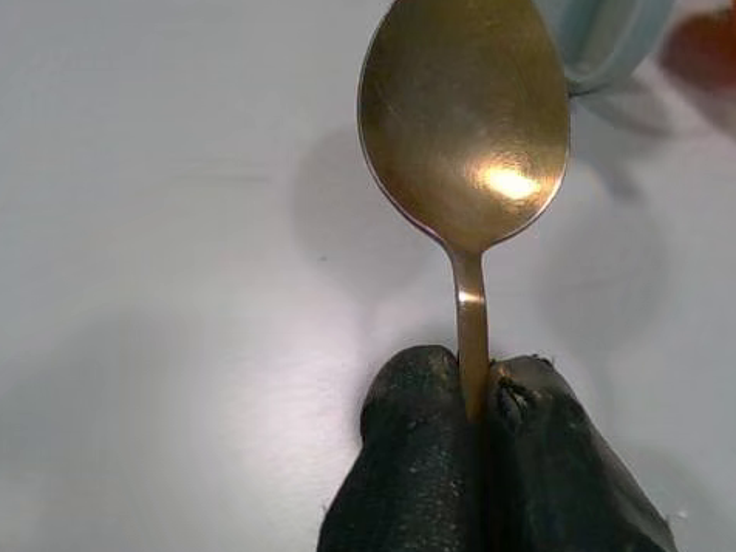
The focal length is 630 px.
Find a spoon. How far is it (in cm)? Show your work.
Location: (463, 126)
Edge pixels: (399, 211), (568, 143)
Apparent size = sqrt((568 - 399)**2 + (211 - 143)**2) = 182 px
Physical size ~ 3.5 cm
Depth = focal length * physical size / apparent size = 630 * 3.5 / 182 = 12.1 cm
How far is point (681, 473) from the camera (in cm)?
16.5
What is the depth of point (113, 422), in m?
0.155
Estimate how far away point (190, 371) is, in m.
0.166
